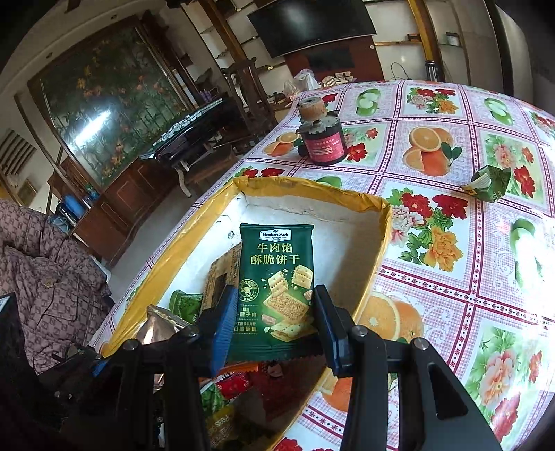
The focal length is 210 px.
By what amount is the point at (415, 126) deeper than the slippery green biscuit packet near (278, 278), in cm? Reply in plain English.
The depth of the point at (415, 126) minus the depth of the slippery green biscuit packet near (278, 278) comes out to 10.1 cm.
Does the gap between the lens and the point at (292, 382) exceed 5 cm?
yes
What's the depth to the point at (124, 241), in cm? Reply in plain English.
The depth at the point at (124, 241) is 219.1 cm.
